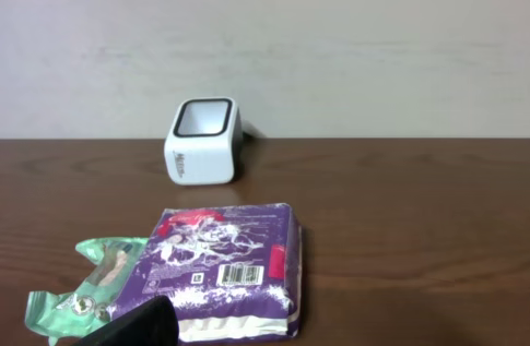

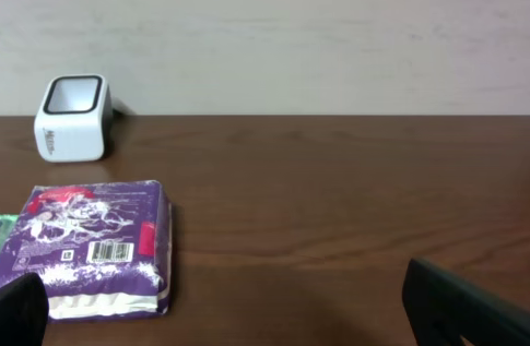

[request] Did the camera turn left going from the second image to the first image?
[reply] yes
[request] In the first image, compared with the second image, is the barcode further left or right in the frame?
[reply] right
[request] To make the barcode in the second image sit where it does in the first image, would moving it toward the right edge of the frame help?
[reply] yes
